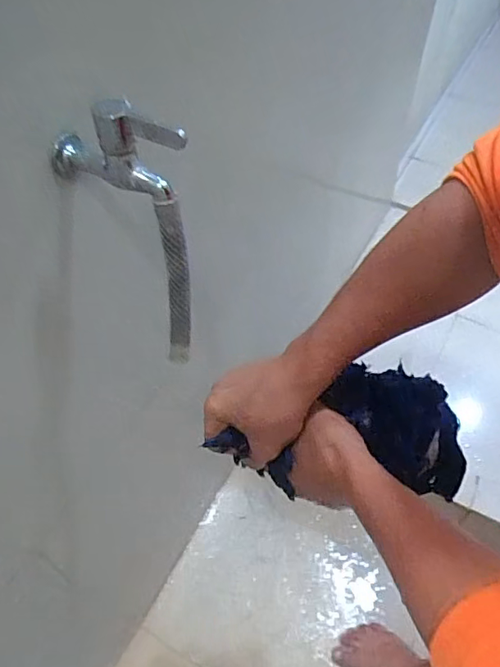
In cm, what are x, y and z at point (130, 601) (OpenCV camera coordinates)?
(-25.2, 56.6, 111.0)

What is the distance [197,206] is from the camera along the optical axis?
1927 millimetres

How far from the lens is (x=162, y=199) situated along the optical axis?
16.25 inches

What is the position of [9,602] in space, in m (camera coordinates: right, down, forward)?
(-0.466, 0.521, 1.015)

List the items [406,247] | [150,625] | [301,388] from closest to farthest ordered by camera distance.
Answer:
[406,247] < [301,388] < [150,625]

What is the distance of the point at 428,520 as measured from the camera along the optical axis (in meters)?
0.373

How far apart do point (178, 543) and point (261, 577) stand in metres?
0.197

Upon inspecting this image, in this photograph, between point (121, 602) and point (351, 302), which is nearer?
point (351, 302)

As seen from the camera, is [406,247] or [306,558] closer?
[406,247]

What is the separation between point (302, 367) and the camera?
44.5 centimetres

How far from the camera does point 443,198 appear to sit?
0.397 metres

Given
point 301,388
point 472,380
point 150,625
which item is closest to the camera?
point 301,388

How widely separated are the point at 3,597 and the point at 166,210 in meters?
0.941

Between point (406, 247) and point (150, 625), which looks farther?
point (150, 625)

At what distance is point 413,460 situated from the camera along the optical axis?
20.57 inches

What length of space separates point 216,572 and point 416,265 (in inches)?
38.03

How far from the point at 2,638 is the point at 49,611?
92mm

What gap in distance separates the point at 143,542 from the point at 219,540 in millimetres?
172

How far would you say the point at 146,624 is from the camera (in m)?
1.100

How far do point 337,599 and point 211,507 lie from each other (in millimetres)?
335

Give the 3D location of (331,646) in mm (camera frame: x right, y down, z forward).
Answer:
(167, 641, 1080)

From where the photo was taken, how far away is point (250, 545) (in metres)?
1.182

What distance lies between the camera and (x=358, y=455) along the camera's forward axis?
0.432m
